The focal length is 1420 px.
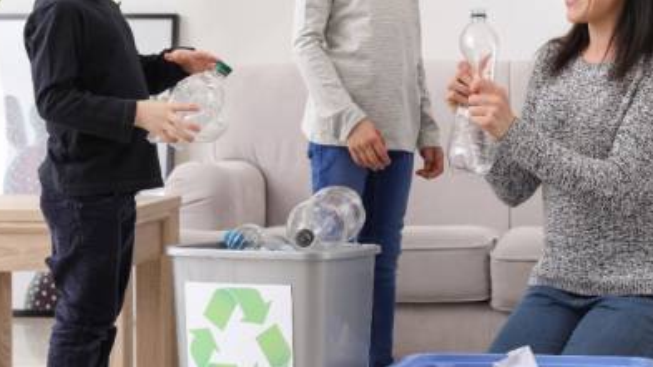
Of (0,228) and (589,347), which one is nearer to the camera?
(589,347)

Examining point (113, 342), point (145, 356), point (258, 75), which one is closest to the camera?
point (113, 342)

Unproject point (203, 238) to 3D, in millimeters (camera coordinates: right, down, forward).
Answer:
(-298, 132, 3463)

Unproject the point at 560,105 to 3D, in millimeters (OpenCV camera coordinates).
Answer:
(413, -137, 2496)

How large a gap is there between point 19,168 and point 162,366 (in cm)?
148

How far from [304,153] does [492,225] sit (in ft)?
1.84

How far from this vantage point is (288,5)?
454 cm

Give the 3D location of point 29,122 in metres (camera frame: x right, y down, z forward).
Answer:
(-0.98, -0.20, 4.68)

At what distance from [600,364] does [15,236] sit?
137 cm

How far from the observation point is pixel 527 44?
439 centimetres

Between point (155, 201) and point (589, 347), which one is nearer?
point (589, 347)

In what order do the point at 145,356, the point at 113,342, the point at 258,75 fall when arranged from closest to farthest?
the point at 113,342, the point at 145,356, the point at 258,75

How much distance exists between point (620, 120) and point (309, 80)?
625 mm

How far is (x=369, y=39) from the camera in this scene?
2764 mm

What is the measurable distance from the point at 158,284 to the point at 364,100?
0.83m

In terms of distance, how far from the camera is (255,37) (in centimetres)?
455

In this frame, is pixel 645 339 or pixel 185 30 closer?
pixel 645 339

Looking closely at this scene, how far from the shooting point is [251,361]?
86.7 inches

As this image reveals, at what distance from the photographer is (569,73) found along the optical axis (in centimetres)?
253

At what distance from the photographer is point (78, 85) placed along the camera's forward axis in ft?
8.48

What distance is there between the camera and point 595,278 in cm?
244

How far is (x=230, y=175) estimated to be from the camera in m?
3.75

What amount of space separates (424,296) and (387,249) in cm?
65
